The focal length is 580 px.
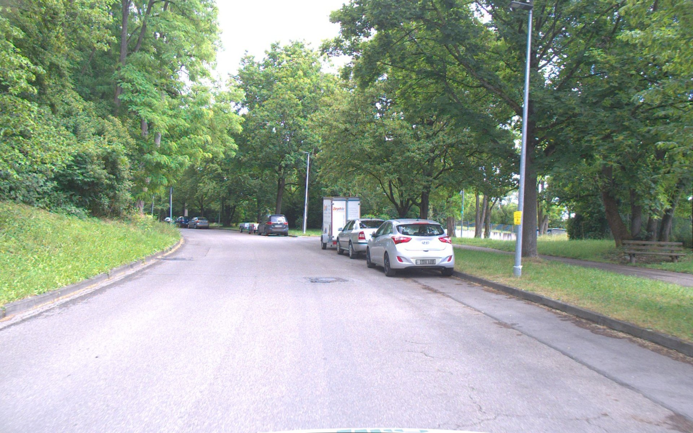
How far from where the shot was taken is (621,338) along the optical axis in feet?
24.9

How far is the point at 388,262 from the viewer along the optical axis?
50.7 ft

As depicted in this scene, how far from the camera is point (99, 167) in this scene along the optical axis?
67.0ft

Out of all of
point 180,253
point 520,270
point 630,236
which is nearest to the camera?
point 520,270

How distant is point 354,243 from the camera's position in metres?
21.5

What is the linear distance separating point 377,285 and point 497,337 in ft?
19.3

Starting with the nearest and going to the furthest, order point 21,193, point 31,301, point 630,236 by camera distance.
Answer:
point 31,301, point 21,193, point 630,236

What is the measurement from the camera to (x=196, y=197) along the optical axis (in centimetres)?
7847

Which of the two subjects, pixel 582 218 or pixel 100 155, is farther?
pixel 582 218

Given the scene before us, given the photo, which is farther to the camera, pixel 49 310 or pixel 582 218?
pixel 582 218

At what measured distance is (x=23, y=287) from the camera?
31.7 feet

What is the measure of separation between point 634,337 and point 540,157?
958cm

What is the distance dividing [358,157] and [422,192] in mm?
3590

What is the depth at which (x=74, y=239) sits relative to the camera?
53.4 feet

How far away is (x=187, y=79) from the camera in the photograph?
93.1ft

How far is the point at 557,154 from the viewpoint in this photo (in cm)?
1532

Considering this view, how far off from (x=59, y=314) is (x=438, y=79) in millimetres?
13534

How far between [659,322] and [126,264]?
12.4 m

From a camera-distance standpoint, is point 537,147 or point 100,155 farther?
point 100,155

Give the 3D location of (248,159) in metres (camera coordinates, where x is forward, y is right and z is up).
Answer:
(48.88, -8.69, 4.30)

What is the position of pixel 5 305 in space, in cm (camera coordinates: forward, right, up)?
(844, -502, -127)

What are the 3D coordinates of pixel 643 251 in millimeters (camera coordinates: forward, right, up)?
(22962, 11470, -1451)

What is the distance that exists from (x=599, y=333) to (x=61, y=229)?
49.0 ft
